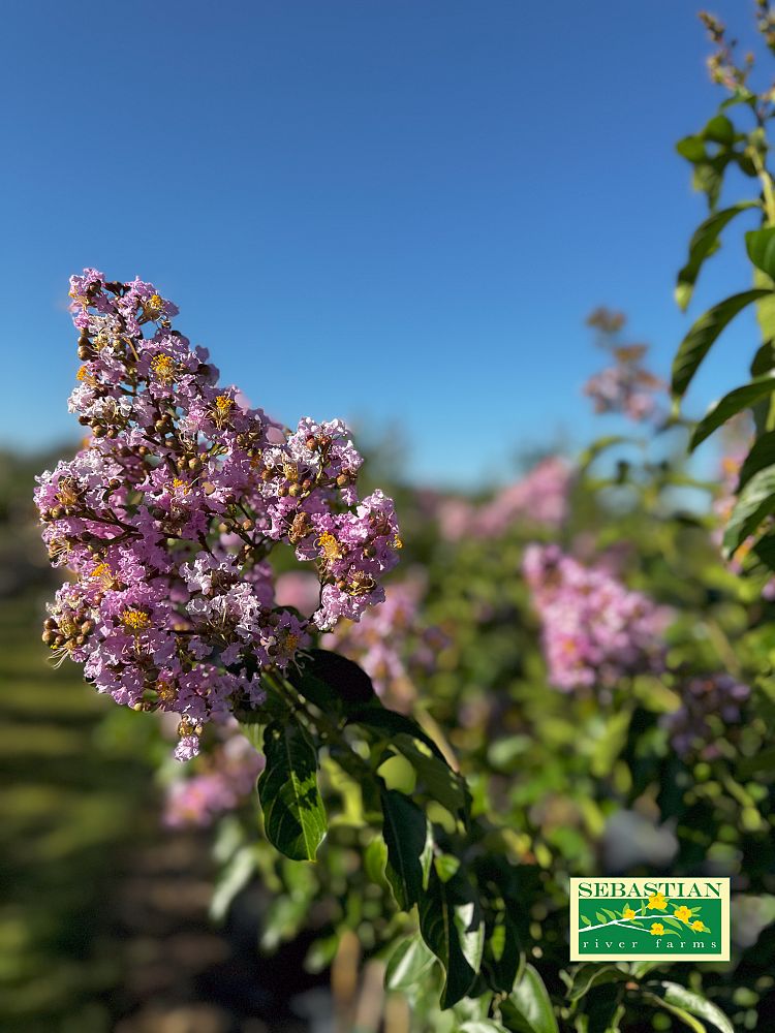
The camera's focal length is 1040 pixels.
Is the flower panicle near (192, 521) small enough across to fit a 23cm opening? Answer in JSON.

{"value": true}

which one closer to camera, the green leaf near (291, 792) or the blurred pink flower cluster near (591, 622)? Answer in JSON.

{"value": "green leaf"}

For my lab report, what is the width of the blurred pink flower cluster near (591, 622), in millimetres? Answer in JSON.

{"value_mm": 106}

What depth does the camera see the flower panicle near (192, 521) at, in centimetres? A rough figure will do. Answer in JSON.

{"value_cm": 47}

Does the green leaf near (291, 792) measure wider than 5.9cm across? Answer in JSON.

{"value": false}

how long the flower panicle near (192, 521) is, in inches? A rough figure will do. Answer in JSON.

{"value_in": 8}

